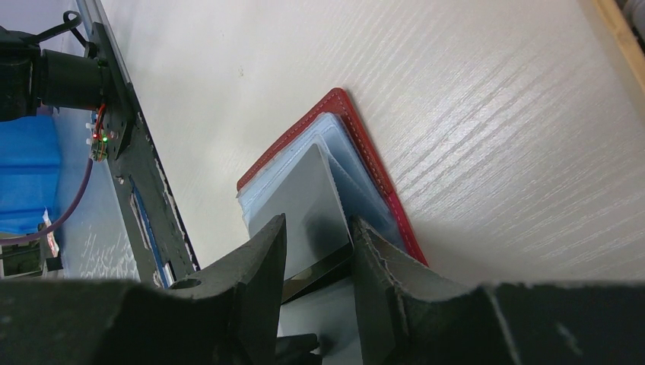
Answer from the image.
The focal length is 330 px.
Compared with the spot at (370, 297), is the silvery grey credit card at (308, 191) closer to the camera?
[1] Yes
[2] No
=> 2
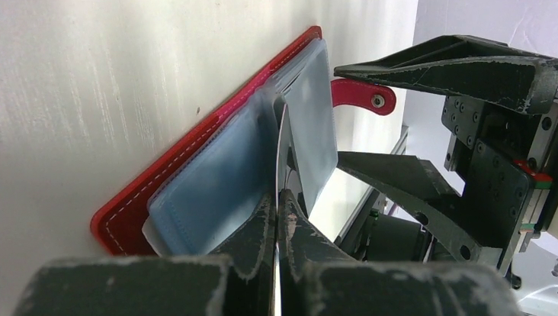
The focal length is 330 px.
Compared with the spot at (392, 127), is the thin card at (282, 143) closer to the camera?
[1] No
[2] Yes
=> 2
